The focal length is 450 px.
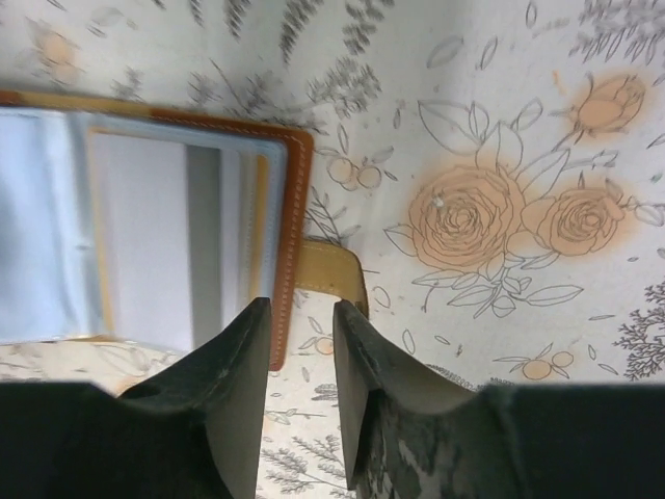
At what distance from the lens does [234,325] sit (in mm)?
115

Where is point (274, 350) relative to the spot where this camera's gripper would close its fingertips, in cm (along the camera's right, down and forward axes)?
(-1.4, 2.3, 4.1)

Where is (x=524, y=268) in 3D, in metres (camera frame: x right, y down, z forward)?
(0.072, 0.007, 0.174)

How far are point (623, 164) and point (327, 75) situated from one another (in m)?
0.104

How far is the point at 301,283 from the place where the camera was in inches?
7.01

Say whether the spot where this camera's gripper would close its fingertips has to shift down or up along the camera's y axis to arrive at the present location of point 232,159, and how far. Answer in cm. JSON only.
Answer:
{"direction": "up", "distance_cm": 5.0}

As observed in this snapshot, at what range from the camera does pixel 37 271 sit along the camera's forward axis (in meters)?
0.166

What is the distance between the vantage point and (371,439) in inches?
2.77

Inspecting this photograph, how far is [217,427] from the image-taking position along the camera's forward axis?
2.56 inches

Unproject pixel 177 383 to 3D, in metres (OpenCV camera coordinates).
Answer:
(-0.027, 0.023, 0.077)

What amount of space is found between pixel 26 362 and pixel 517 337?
0.224 metres

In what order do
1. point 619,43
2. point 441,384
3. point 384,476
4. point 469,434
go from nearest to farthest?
point 469,434 < point 384,476 < point 441,384 < point 619,43

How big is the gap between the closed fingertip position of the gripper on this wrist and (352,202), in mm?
44

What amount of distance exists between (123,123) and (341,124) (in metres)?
0.075

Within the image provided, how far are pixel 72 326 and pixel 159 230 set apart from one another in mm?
63

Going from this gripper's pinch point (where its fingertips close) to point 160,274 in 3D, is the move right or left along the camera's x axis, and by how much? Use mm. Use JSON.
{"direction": "left", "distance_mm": 55}

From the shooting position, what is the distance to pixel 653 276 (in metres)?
0.174

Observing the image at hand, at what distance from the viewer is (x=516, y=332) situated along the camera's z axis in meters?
0.186

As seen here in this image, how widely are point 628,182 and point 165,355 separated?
0.194 metres

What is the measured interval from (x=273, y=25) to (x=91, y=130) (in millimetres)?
72

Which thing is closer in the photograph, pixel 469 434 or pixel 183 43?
pixel 469 434

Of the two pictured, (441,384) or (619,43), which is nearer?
(441,384)

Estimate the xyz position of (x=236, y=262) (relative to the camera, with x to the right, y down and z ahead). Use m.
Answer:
(-0.036, 0.005, 0.165)

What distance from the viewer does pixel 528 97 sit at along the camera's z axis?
0.487 feet

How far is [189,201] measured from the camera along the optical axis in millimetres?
155

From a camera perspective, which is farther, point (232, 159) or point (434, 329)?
point (434, 329)

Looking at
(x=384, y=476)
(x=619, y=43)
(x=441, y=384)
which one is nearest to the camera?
(x=384, y=476)
